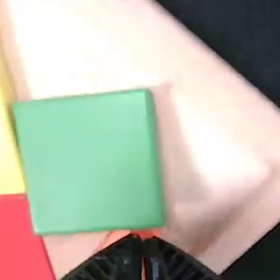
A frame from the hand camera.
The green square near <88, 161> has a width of 4.0 centimetres.
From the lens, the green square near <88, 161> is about 11.6 centimetres away.
